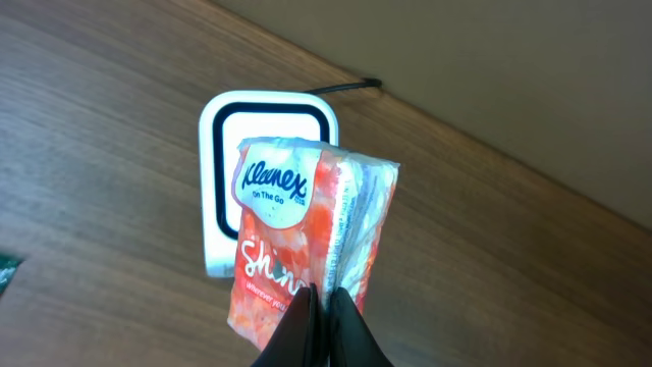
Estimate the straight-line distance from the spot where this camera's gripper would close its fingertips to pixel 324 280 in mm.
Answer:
11

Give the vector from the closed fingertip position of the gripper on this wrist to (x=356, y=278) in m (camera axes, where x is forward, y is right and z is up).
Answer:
(0.003, 0.010, 0.007)

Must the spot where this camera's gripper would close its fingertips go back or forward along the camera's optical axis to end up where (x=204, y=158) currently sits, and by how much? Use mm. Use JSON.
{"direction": "forward", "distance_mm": 101}

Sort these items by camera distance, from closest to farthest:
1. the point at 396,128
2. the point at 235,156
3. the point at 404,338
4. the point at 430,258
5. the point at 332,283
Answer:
1. the point at 332,283
2. the point at 235,156
3. the point at 404,338
4. the point at 430,258
5. the point at 396,128

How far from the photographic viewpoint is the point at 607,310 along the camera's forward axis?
14.35 inches

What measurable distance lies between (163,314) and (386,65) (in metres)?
0.28

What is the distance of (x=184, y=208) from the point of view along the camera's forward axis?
0.26 m

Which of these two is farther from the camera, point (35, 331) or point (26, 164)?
point (26, 164)

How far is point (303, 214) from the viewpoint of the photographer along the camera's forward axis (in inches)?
3.82

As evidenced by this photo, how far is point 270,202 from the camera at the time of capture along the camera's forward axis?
10.6cm

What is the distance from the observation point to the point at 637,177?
334mm

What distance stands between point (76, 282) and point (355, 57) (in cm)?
28.9

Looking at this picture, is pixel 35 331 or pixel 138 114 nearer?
pixel 35 331

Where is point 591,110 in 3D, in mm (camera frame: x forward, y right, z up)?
(277, 228, 61)

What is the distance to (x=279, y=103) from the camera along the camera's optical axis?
206 mm

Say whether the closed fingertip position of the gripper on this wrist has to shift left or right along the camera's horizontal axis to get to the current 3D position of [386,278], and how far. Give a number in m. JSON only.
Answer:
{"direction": "right", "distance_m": 0.058}

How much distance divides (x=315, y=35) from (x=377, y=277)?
8.98 inches

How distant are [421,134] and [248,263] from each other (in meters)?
0.27

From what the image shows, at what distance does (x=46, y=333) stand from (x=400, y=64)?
1.115 feet

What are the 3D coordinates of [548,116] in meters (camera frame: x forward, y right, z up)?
(0.299, 0.206, 0.060)

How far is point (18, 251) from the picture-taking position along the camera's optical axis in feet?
0.73

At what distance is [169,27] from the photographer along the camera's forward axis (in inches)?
11.47

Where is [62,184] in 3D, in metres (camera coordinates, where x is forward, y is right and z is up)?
(0.239, -0.190, -0.001)

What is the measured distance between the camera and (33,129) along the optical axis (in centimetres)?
24.2

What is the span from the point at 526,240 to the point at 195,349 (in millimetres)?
338

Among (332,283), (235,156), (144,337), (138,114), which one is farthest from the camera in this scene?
(138,114)

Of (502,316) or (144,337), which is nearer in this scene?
(144,337)
